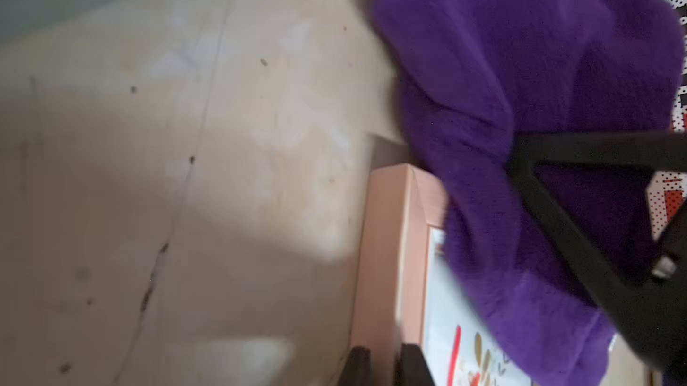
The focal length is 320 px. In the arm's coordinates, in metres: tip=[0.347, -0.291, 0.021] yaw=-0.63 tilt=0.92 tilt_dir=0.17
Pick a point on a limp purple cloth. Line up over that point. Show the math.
Limp purple cloth: at (536, 43)
Where the gripper would land: (380, 362)
Offset right in the image ≈ 0.046 m
Offset up in the image ≈ 0.099 m
Image right, in the arm's axes = (cos(yaw), sin(yaw)) = (cos(-0.63), sin(-0.63)) = (0.808, -0.589)
Image up, in the arm's axes = (-sin(yaw), cos(yaw)) = (0.589, 0.808)
Move = offset right * image right + offset up * image up = 0.046 * (0.808, -0.589) + 0.099 * (0.589, 0.808) = (0.095, 0.053) m
Target = tip + move = (0.347, -0.291) + (0.095, 0.053) = (0.442, -0.238) m
Distance to move = sqrt(0.095^2 + 0.053^2) = 0.109 m
Already lined up (within 0.02 m)? 0.109 >= 0.02, so no
